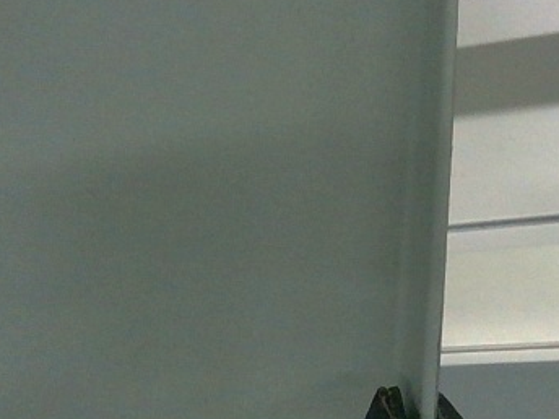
- Estimate how far the point at (x=554, y=20) lies from the point at (x=0, y=4) in the physical scene. Use centimeters. Round it. Write numbers in words.
- twenty-three centimetres
- Range to the point at (x=299, y=380)? Use centimeters. Round it. Write numbers in words.
- eleven centimetres
- Tell me which of the point at (x=20, y=338) and the point at (x=0, y=4) sits nearer to the lens.
- the point at (x=20, y=338)
- Report the point-to-point distance between the point at (x=171, y=332) and the point at (x=299, y=380). Use centimeters. Round it. Write numbers in words.
- three centimetres
- For the point at (x=545, y=349) and the point at (x=171, y=332), whose distance to the camera is larger?
- the point at (x=545, y=349)
- Check: the point at (x=304, y=359) nearer than 30 centimetres to camera? Reply YES or NO.
- YES
- Next, the distance between the point at (x=304, y=359) and the point at (x=545, y=349). Use centimeters. Round it. Write numbers in words.
- seventy-three centimetres
